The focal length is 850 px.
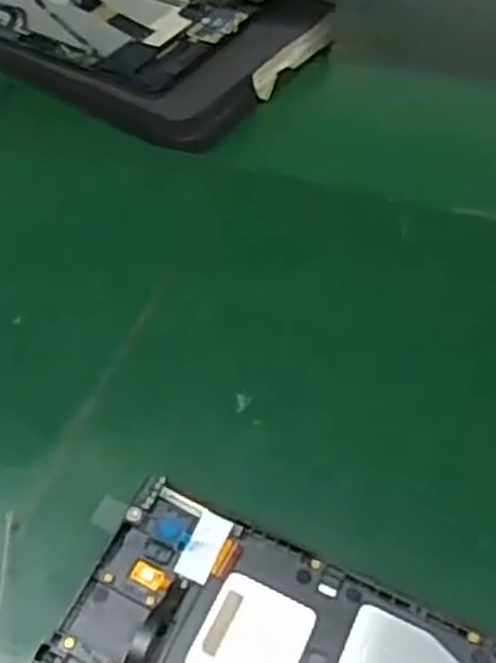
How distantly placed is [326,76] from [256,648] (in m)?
0.364

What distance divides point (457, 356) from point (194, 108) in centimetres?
18.9

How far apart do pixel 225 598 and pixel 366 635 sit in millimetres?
41

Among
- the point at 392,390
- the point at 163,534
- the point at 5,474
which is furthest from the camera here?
the point at 392,390

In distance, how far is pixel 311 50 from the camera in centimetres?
50.9

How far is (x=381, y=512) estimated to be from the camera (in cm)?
30.9

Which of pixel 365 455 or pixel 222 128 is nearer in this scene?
pixel 365 455

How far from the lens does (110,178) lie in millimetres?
418

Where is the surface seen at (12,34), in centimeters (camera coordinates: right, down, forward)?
(-13.9, -17.5, 48.0)

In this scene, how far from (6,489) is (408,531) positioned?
141 millimetres

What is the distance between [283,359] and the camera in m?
0.350

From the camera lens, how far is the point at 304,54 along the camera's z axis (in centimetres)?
50.2

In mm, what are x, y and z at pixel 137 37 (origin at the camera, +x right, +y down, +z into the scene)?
(-64, -171, 480)

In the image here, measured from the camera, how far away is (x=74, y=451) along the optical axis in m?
0.318

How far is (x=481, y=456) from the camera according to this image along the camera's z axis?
32.6 centimetres

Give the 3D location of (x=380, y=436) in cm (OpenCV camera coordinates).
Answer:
(4.8, 3.8, 33.0)

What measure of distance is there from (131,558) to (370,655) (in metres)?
0.073

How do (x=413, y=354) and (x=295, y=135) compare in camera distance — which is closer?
(x=413, y=354)

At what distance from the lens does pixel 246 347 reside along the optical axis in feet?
1.161

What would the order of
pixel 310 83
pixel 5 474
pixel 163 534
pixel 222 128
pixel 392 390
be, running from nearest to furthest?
1. pixel 163 534
2. pixel 5 474
3. pixel 392 390
4. pixel 222 128
5. pixel 310 83

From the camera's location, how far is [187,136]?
0.437 metres

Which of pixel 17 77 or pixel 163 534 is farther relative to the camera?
pixel 17 77

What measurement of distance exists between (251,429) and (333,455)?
0.102ft
